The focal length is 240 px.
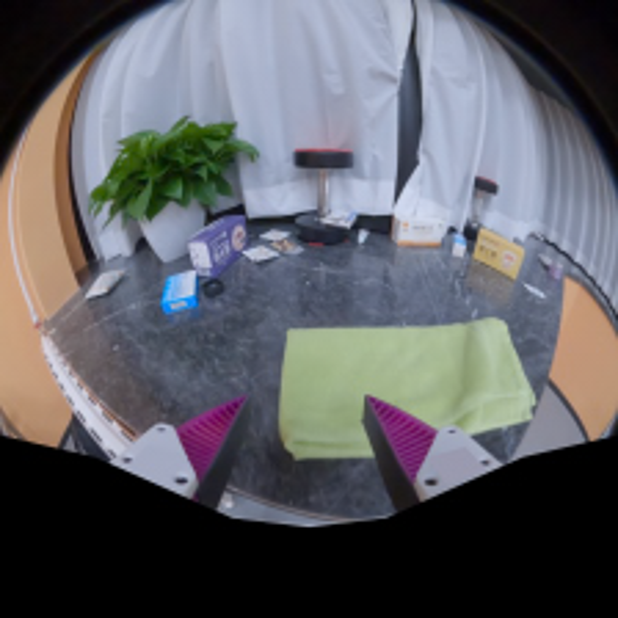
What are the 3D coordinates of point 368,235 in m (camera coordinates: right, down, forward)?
(0.181, -0.222, 0.706)

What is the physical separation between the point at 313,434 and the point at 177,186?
53.9cm

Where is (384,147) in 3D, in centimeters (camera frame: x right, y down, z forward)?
(21.6, -45.9, 55.3)

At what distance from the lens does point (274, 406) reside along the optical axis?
0.277m

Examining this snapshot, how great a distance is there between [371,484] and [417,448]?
162 millimetres

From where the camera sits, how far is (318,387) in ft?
0.913

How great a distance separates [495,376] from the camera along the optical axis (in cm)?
24.8

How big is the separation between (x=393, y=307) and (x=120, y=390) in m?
0.495

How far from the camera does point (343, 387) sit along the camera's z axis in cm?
27.9

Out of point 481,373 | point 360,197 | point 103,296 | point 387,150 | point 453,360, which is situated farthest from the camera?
point 360,197

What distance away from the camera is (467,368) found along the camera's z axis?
0.882ft

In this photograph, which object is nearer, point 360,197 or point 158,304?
point 158,304

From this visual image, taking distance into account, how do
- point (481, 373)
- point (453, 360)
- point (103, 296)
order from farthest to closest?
point (103, 296)
point (453, 360)
point (481, 373)

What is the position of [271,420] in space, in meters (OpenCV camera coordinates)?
(-0.044, 0.133, 0.261)

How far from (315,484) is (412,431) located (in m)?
0.159

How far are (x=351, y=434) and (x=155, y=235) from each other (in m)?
0.631

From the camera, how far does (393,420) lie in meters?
0.117

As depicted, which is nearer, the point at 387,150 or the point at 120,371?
the point at 120,371

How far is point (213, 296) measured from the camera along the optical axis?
0.461m

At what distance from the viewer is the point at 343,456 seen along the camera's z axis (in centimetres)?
21.5

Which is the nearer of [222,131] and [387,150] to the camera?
[222,131]

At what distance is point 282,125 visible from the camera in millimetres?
531

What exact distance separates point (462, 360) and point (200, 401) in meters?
0.362
